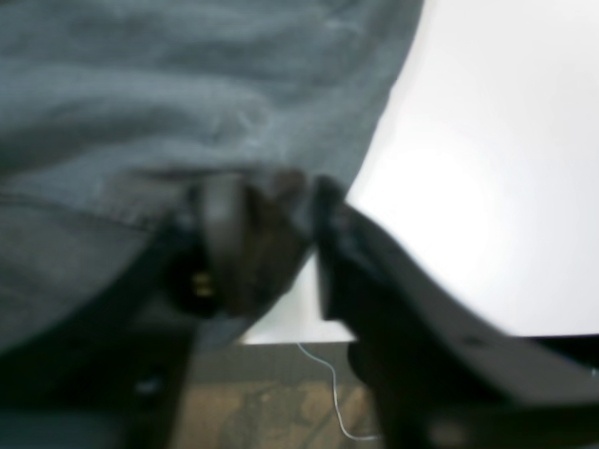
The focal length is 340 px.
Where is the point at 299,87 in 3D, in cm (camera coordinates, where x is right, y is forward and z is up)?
(0.0, 10.7, 4.3)

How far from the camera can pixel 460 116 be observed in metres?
0.132

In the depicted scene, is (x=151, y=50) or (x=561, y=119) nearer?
(x=151, y=50)

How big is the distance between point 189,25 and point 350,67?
0.050m

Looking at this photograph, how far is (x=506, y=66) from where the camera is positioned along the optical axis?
13.3 cm

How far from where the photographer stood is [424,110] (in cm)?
12.9

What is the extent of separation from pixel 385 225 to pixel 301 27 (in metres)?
0.074

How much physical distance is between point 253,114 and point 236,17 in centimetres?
2.8

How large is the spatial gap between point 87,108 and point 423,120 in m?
0.113

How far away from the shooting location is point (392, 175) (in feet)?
0.427

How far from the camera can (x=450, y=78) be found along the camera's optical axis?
0.425 ft

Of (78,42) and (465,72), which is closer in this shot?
(78,42)

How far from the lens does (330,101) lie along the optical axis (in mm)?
109

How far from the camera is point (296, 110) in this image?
0.108 m

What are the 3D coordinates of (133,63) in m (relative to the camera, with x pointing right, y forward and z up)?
(-0.050, 0.099, 0.048)

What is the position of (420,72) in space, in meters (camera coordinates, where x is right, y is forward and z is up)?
(0.044, 0.127, 0.055)

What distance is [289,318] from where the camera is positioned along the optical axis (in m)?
0.117

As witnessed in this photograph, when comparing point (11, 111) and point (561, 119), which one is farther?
point (561, 119)

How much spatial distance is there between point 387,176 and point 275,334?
0.230 feet

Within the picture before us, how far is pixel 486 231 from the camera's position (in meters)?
0.140

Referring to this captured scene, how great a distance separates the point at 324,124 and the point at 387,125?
29 millimetres
